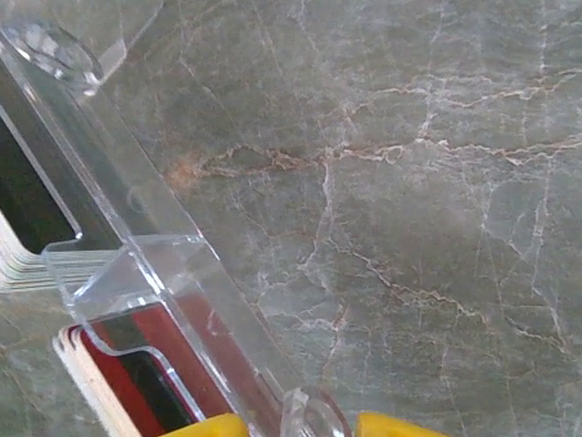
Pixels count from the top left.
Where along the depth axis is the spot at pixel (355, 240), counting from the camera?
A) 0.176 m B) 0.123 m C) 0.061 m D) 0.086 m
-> A) 0.176 m
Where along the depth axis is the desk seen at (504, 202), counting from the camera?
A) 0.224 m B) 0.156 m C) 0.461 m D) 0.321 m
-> B) 0.156 m
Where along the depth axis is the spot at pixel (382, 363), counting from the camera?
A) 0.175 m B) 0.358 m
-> A) 0.175 m
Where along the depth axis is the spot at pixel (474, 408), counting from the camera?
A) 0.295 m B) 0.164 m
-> B) 0.164 m
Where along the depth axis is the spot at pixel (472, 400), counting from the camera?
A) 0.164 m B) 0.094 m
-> A) 0.164 m
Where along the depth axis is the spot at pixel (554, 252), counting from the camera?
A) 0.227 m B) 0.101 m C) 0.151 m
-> C) 0.151 m
